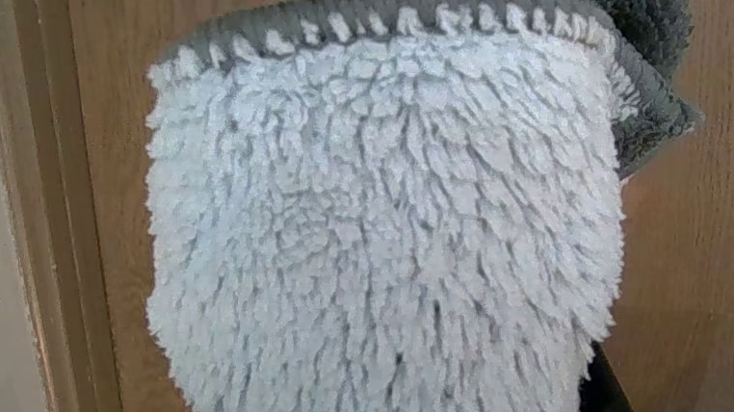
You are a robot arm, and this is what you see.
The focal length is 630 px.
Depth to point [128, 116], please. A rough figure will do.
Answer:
47 cm
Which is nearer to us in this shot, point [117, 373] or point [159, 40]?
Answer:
Point [159, 40]
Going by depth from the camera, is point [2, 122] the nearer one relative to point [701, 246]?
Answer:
Yes
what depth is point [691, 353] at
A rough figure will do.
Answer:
49 cm
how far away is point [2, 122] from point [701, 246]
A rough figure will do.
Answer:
49 cm
